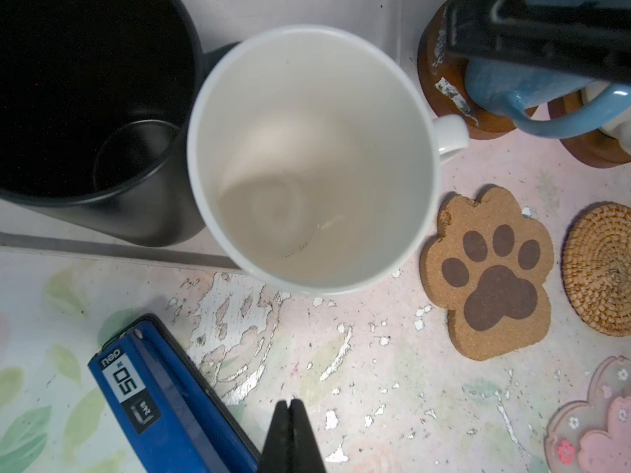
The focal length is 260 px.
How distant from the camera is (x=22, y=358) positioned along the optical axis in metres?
0.135

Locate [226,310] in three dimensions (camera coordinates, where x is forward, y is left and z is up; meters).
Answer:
(0.170, 0.060, -0.047)

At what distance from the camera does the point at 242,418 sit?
16.3 centimetres

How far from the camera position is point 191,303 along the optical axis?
0.538 ft

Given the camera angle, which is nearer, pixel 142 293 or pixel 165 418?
pixel 165 418

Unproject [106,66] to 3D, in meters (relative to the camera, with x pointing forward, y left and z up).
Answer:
(0.119, 0.097, 0.073)

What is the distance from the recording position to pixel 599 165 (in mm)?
268

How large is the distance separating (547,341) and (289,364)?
22.0 centimetres

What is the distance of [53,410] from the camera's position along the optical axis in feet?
0.445

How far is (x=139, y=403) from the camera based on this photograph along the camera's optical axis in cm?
11.7

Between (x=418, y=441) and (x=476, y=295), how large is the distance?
0.112 m

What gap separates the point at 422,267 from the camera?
21.0 centimetres

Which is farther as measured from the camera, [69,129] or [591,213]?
[591,213]

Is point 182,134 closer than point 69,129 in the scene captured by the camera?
Yes

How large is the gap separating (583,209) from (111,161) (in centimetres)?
37.7

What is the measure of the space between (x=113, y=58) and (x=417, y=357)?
9.71 inches

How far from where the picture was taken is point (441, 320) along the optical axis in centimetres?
21.2
